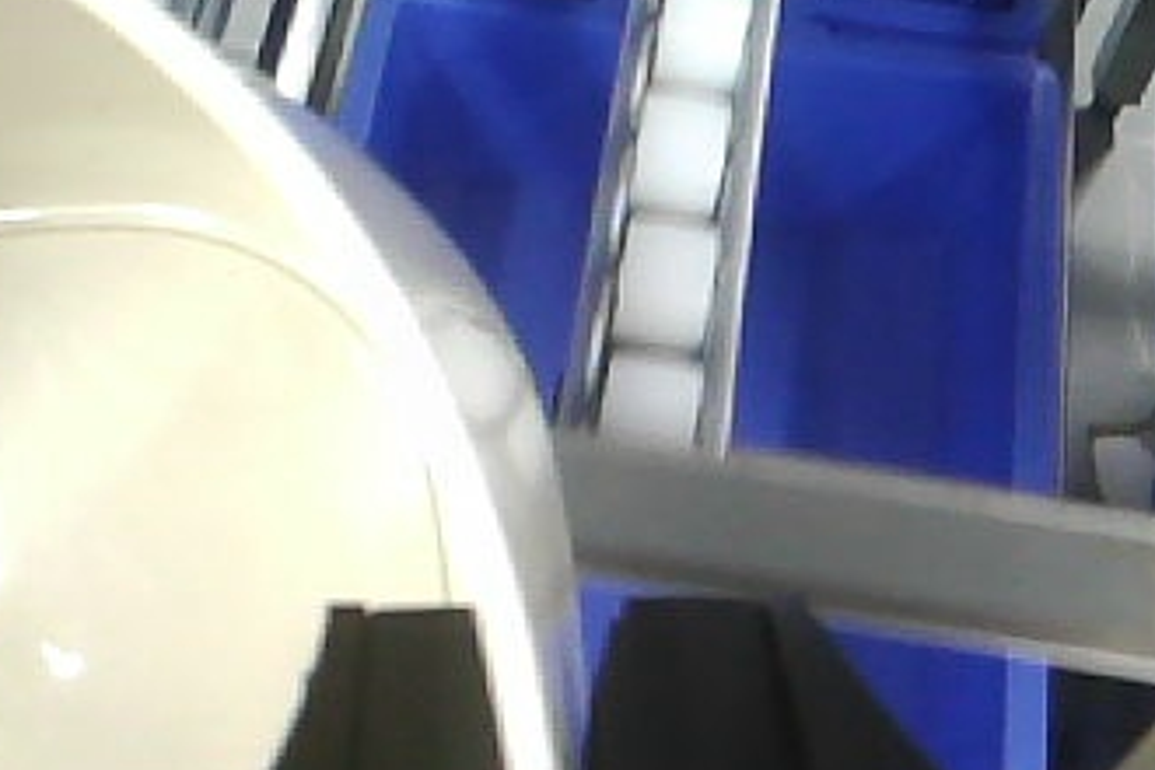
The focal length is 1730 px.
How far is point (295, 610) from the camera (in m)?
0.173
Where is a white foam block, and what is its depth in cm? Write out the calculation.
Pixel: (670, 260)
Edge pixels: (617, 274), (713, 291)
Size in the image = sqrt((713 - 617)^2 + (291 - 274)^2) = 97 px
Actual size: about 2.3 cm
Distance = focal length * actual size / size in the image = 1730 * 2.3 / 97 = 41.0 cm
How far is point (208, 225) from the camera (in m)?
0.172
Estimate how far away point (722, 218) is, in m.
0.423
